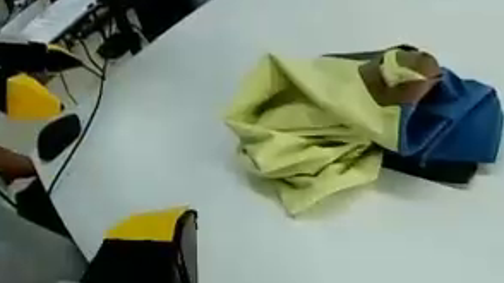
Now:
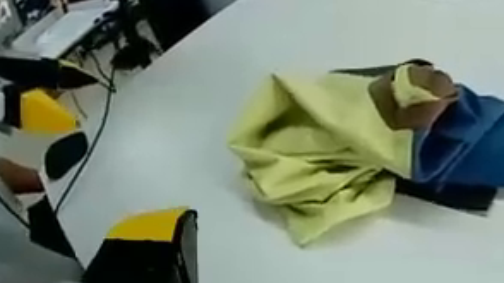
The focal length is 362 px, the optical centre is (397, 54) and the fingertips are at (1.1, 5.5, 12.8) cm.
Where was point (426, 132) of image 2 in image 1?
[412, 108]
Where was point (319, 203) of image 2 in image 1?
[311, 176]
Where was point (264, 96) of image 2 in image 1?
[261, 75]
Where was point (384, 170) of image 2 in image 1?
[373, 145]
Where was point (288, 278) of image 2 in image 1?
[281, 251]
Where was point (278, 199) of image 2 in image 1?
[272, 173]
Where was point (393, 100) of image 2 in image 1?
[382, 80]
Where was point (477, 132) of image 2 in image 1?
[460, 111]
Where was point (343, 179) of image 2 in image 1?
[334, 154]
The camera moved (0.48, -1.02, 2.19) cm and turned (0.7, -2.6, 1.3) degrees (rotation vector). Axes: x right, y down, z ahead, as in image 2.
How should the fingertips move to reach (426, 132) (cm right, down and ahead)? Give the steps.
Match in image 1: (412, 108)
Lens distortion: small
Corrected for the turn = (412, 108) rotated by (-0.7, 2.6, -1.3) degrees = (430, 112)
Parallax in y = 112 − 132 = -20 px
Pixels from centre = 112 − 54 = 58 px
Depth = (focal length × move down − pixels from centre × move ahead) / parallax = (362 × (-1.02) − 58 × 2.19) / (-20) = (-369.24 − 127.02) / (-20) = -496.26 / (-20) = 24.8 cm
Right of the camera ≈ 2.0 cm
Down from the camera ≈ 5.5 cm
Offset = (right, down, depth) − fingertips = (2.0, 5.5, 24.8) − (1.1, 5.5, 12.8) = (0.9, 0.0, 12.0) cm
Between the fingers? no
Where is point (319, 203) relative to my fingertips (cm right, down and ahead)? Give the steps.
Match in image 1: (311, 176)
Lens distortion: too large to triangulate
Depth ≈ 25.9 cm
Right of the camera ≈ -6.1 cm
Down from the camera ≈ 11.5 cm
Offset = (right, down, depth) − fingertips = (-6.1, 11.5, 25.9) − (1.1, 5.5, 12.8) = (-7.2, 6.0, 13.1) cm
Between the fingers? no
